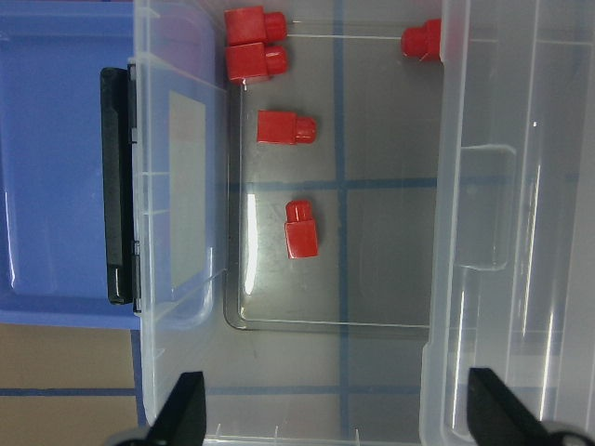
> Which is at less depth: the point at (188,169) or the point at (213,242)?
The point at (188,169).
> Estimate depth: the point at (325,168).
45.9 cm.
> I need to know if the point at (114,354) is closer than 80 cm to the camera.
Yes.
